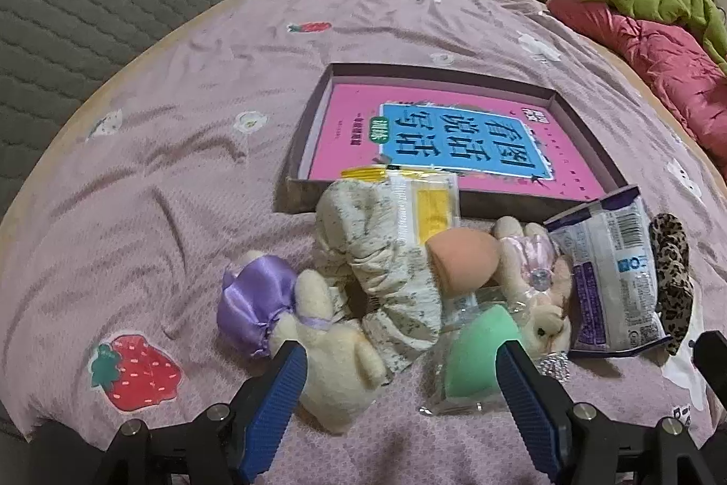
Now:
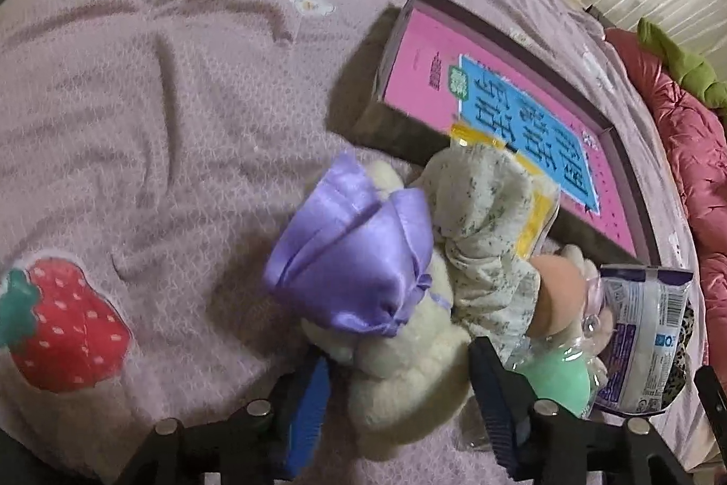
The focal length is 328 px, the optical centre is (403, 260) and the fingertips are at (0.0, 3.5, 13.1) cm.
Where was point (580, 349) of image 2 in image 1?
[524, 301]
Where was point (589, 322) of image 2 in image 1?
[537, 275]
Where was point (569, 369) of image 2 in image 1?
[489, 320]
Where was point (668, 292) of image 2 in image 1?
[616, 216]
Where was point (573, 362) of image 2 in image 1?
[491, 312]
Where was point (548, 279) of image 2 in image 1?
[437, 249]
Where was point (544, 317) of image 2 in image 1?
[443, 278]
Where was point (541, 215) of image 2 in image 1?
[441, 205]
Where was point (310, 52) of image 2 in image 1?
[259, 159]
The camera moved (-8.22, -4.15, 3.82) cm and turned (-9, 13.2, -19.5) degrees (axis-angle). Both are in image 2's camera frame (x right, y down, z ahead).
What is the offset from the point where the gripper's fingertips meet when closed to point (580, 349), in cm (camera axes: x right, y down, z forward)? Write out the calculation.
In image 1: (524, 301)
Lens distortion: too large to triangulate
Estimated depth ≈ 17.5 cm
Right of the camera ≈ 10.8 cm
Down from the camera ≈ 5.5 cm
From the fingertips = (right, down, depth) - fingertips = (10.8, 5.5, 17.5) - (0.0, 3.5, 13.1) = (10.8, 2.0, 4.4) cm
Between the fingers? no
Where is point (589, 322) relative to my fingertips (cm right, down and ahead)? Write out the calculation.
In image 1: (537, 275)
Lens distortion: too large to triangulate
Estimated depth ≈ 18.6 cm
Right of the camera ≈ 12.1 cm
Down from the camera ≈ 4.0 cm
From the fingertips = (right, down, depth) - fingertips = (12.1, 4.0, 18.6) - (0.0, 3.5, 13.1) = (12.1, 0.5, 5.5) cm
Between the fingers? no
